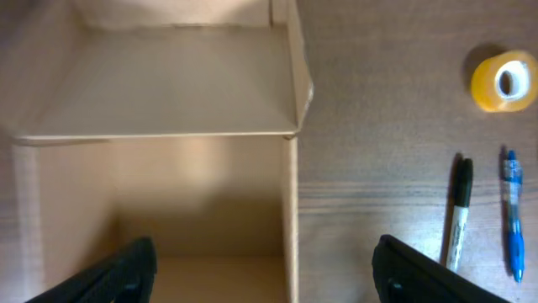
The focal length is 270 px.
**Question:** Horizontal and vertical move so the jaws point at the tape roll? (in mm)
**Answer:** right: 240 / up: 18

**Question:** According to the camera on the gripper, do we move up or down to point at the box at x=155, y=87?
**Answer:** up

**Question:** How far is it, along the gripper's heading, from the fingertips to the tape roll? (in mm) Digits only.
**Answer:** 210

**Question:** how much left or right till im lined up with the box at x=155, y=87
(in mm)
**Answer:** left: 90

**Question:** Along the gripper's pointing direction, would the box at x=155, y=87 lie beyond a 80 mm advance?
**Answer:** Yes

